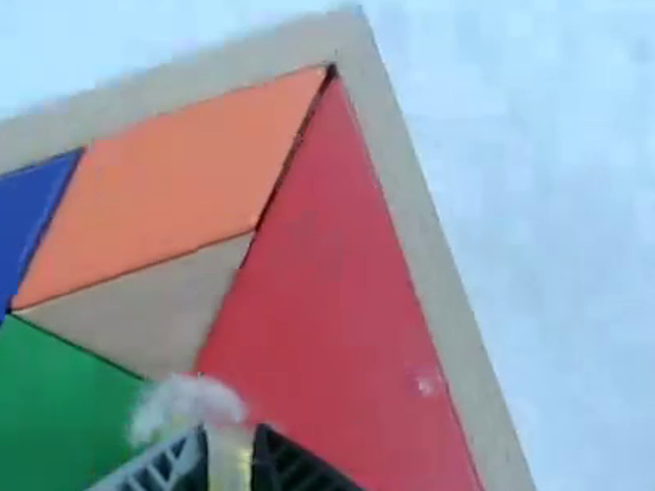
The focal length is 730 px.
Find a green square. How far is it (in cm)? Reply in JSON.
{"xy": [31, 425], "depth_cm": 12.8}
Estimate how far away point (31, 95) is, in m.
0.134
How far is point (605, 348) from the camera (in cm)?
14.0
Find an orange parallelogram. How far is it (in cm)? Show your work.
Location: (168, 185)
Edge pixels: (146, 120), (192, 252)
Apparent size = √((192 - 146)² + (252 - 120)²) = 140 px
Physical size ≈ 2.4 cm
Depth = focal length · physical size / apparent size = 730 · 2.4 / 140 = 12.5 cm
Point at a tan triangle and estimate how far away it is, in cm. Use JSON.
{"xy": [155, 305], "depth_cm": 12.9}
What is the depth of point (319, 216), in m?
0.129
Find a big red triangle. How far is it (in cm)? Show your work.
Location: (337, 338)
Edge pixels: (228, 383), (423, 315)
Apparent size = √((423 - 228)² + (383 - 315)²) = 207 px
Physical size ≈ 3.7 cm
Depth = focal length · physical size / apparent size = 730 · 3.7 / 207 = 13.0 cm
